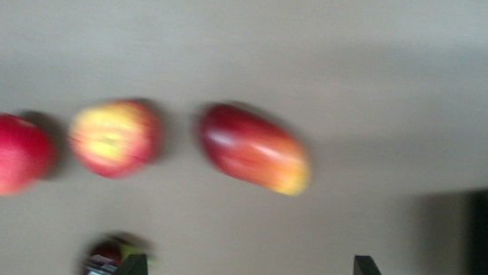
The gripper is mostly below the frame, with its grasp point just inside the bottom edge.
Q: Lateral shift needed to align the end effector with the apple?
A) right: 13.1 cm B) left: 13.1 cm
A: B
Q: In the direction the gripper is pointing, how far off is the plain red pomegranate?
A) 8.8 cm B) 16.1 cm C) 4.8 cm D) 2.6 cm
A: B
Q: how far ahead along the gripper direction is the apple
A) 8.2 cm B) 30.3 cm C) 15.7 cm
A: C
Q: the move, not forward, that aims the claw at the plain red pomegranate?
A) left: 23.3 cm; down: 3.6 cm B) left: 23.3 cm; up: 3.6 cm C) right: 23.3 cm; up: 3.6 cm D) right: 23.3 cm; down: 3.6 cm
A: B
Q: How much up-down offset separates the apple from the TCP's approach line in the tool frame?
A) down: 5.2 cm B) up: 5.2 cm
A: B
